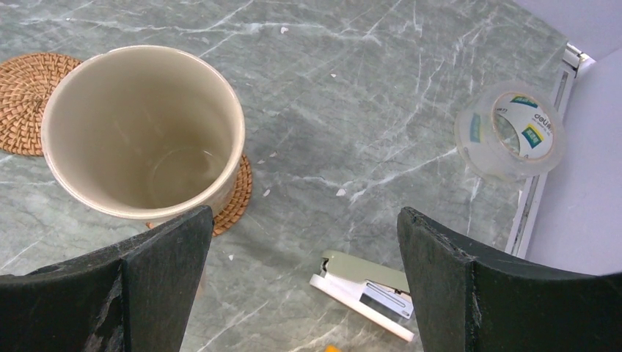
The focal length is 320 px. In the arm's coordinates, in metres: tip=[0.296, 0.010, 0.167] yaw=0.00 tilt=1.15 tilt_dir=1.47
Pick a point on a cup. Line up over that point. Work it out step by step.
Cup: pixel (143, 121)
Spot straight below the gripper: (273, 239)
Offset right in the image: about -0.100 m
Offset up in the image: about 0.071 m
Image right, in the arm's axes = (cos(yaw), sin(yaw)) = (cos(0.00), sin(0.00)) = (1.000, 0.000)
Image up, in the arm's axes = (-sin(yaw), cos(yaw)) = (0.000, 1.000)
Move = offset right * image right + offset up * image up = -0.100 * (1.000, 0.000) + 0.071 * (0.000, 1.000) = (-0.100, 0.071) m
Goal = tip + move = (0.296, 0.010) + (-0.100, 0.071) = (0.196, 0.081) m
Distance to move = sqrt((-0.100)^2 + 0.071^2) = 0.123 m
Lined up before the move (within 0.02 m)? 0.123 >= 0.02, so no
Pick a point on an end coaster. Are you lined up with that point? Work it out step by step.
End coaster: pixel (33, 72)
Spot straight below the gripper: (273, 239)
Offset right in the image: about -0.222 m
Offset up in the image: about 0.142 m
Image right, in the arm's axes = (cos(yaw), sin(yaw)) = (cos(0.00), sin(0.00)) = (1.000, 0.000)
Image up, in the arm's axes = (-sin(yaw), cos(yaw)) = (0.000, 1.000)
Move = offset right * image right + offset up * image up = -0.222 * (1.000, 0.000) + 0.142 * (0.000, 1.000) = (-0.222, 0.142) m
Goal = tip + move = (0.296, 0.010) + (-0.222, 0.142) = (0.074, 0.152) m
Distance to move = sqrt((-0.222)^2 + 0.142^2) = 0.264 m
Lined up (within 0.02 m)? 0.264 >= 0.02, so no
